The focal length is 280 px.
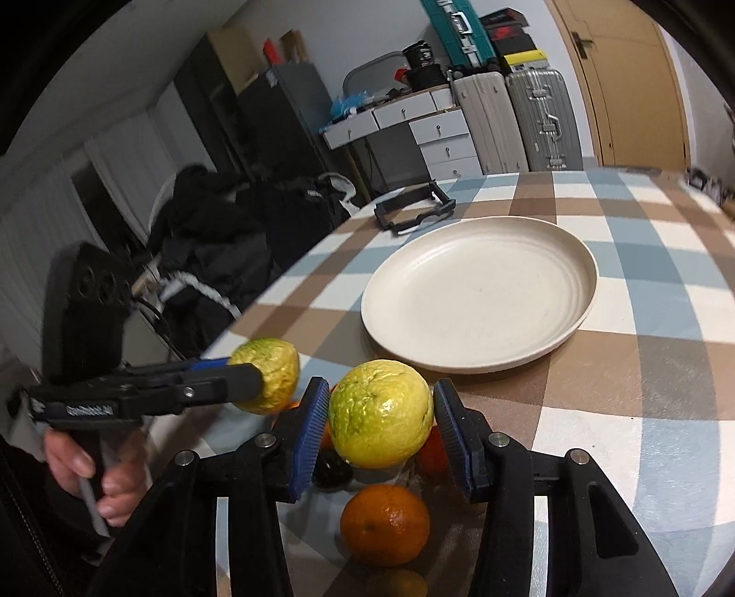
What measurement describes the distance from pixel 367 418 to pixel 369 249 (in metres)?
0.324

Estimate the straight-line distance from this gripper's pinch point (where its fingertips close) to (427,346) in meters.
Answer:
0.084

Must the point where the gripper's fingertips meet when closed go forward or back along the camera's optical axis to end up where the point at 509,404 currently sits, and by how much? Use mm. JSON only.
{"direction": "forward", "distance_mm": 20}

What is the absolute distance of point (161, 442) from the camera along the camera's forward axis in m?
0.242

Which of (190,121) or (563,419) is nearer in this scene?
(563,419)

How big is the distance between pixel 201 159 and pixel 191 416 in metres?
3.287

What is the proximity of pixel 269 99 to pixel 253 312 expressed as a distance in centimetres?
212.7

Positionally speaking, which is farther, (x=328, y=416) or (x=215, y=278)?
(x=215, y=278)

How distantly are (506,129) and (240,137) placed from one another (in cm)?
230.9

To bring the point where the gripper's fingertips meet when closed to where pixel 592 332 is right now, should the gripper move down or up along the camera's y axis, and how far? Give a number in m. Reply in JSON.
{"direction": "up", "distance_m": 0.027}

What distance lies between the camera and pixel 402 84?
154.1 cm

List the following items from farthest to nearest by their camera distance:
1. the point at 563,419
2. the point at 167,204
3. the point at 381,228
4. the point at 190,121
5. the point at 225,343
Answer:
the point at 190,121 > the point at 167,204 > the point at 381,228 > the point at 225,343 > the point at 563,419

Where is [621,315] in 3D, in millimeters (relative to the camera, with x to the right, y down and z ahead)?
(176, -2, 151)

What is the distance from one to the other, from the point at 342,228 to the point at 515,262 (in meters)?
0.361

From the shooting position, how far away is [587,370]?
0.139 metres

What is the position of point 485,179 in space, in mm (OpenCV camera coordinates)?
(198, -262, 463)

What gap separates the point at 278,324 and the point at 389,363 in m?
0.250

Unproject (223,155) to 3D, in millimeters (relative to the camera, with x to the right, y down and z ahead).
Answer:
(-1618, -1673, 2222)

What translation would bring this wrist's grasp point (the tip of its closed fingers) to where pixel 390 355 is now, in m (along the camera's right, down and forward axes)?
(0.006, -0.007, 0.090)

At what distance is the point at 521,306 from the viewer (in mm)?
198

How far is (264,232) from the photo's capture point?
681 millimetres

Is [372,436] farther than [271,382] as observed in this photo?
No

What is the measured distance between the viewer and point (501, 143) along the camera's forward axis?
1.307 m

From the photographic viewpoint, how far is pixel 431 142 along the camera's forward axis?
1.497 metres

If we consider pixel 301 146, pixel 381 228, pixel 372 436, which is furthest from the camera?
pixel 301 146

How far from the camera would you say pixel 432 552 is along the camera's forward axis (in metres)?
0.101

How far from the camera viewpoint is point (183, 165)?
7.937ft
